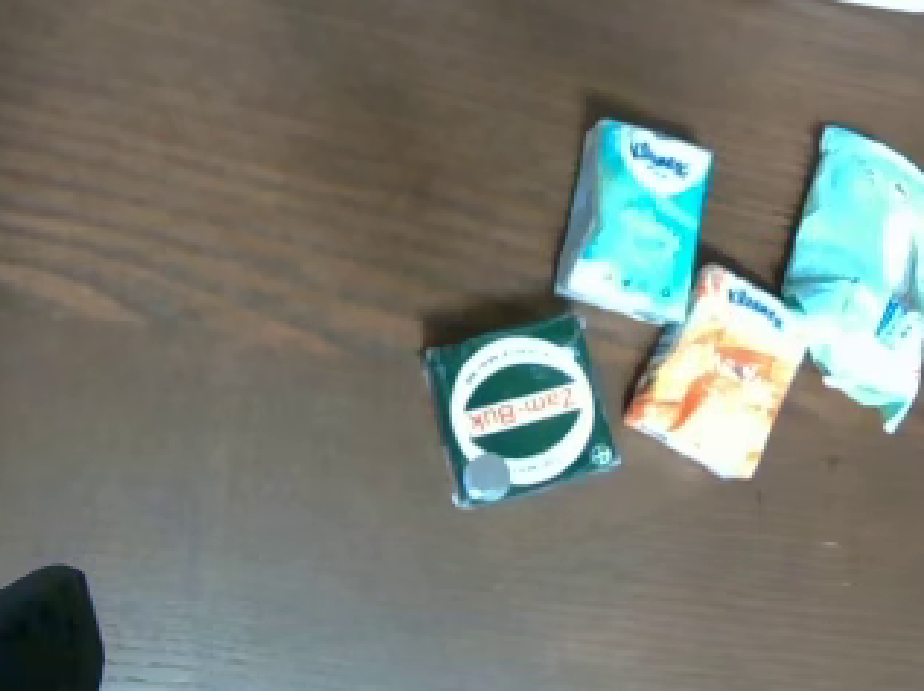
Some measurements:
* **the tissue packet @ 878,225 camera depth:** 40.0 cm
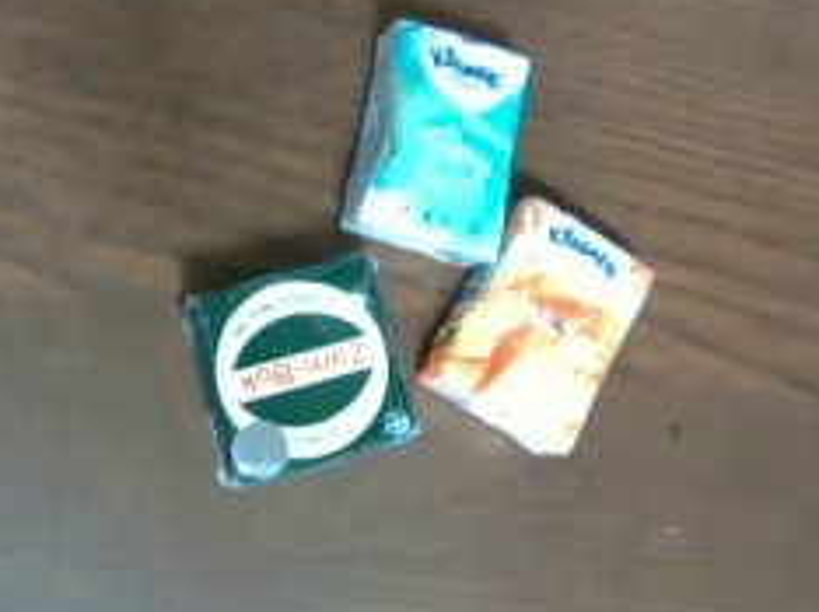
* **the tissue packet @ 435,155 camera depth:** 37.5 cm
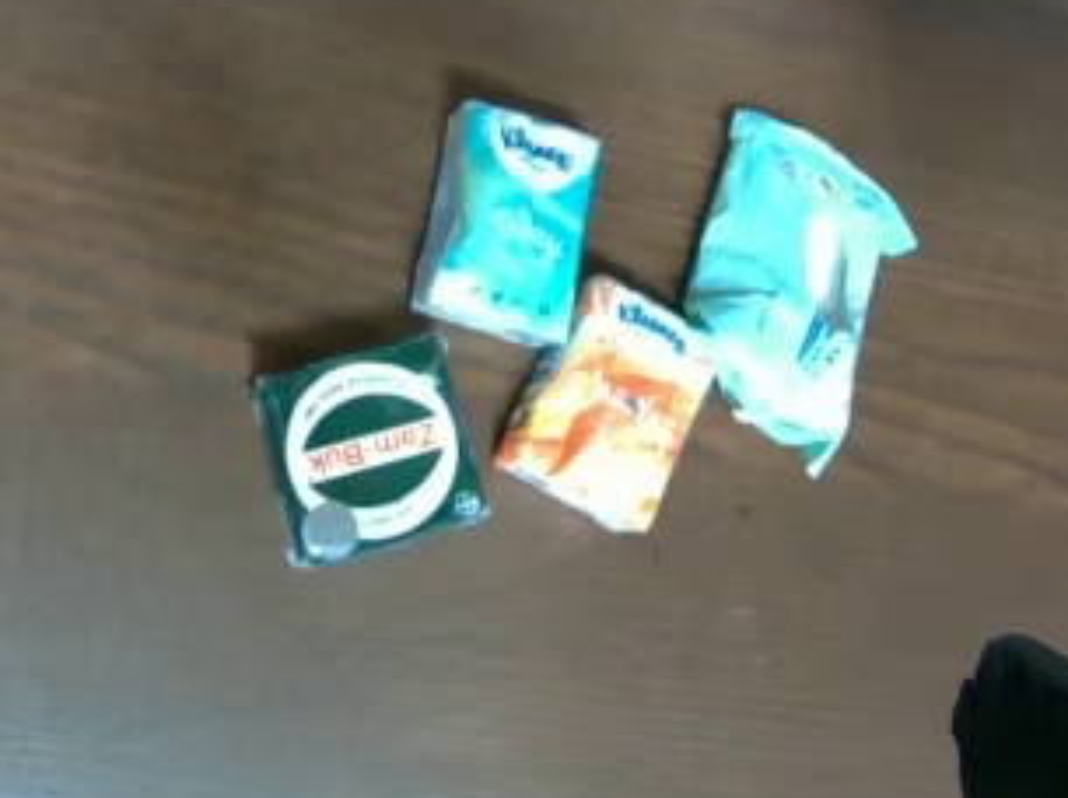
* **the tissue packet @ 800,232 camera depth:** 39.9 cm
